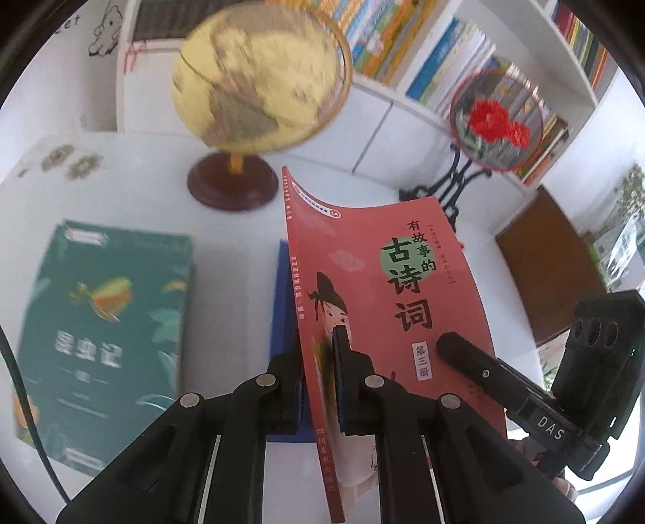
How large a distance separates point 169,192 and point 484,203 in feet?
2.287

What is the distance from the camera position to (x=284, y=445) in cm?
18.2

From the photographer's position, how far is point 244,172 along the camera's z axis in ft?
1.079

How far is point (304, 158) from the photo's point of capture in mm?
443

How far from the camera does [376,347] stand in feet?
0.525

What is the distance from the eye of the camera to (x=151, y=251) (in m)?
0.183

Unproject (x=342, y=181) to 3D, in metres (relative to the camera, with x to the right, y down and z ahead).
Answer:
(0.043, -0.164, 0.446)

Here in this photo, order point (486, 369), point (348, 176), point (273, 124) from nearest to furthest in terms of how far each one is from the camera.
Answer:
point (486, 369)
point (273, 124)
point (348, 176)

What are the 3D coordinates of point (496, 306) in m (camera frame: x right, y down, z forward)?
(0.376, 0.081, 0.426)

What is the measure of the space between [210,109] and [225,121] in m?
0.019

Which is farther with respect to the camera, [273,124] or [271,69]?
[273,124]

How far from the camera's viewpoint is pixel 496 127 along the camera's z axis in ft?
1.033

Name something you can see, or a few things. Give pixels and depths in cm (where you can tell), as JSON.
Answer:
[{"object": "globe", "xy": [257, 77], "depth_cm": 15.2}, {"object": "blue book", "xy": [282, 314], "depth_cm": 25.2}, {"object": "thin red paperback", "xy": [387, 298], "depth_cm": 17.7}, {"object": "white desk", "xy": [225, 258], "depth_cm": 26.8}, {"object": "green book", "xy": [105, 334]}]

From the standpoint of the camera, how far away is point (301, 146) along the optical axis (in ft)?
1.381

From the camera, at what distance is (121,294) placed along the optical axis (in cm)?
15.2

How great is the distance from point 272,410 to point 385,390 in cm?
3.7

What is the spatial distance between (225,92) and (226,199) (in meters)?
0.160

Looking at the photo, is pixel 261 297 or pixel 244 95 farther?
pixel 261 297
